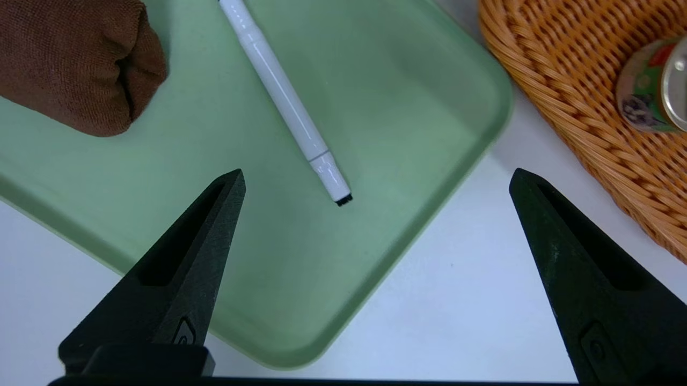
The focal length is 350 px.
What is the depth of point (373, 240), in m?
0.254
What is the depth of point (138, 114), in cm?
22.0
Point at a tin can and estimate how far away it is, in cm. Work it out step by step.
Pixel: (649, 89)
Opposite edges: (651, 43), (651, 132)
Apparent size = 132 - 43 = 89 px
Actual size ~ 5.7 cm
Distance = focal length * actual size / apparent size = 350 * 5.7 / 89 = 22.4 cm
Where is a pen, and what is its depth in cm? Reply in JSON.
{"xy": [284, 101], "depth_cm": 22.1}
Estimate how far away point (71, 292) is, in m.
0.241
